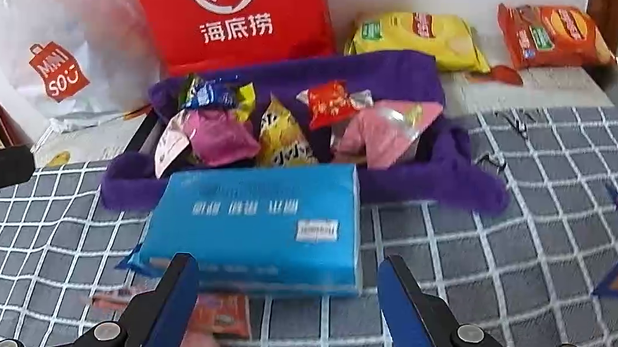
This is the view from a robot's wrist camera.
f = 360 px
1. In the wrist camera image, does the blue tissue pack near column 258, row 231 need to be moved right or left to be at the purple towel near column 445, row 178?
Right.
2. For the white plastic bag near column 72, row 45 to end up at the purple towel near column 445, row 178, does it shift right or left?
Right.
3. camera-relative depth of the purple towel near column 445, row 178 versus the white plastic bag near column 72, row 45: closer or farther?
Closer.
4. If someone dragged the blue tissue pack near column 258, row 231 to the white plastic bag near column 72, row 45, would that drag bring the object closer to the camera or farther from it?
Farther.
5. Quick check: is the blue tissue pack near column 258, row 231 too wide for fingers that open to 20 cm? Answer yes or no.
No.
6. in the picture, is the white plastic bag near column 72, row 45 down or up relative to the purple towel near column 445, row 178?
Up.
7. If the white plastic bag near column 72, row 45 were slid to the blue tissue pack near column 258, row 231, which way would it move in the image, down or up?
Down.
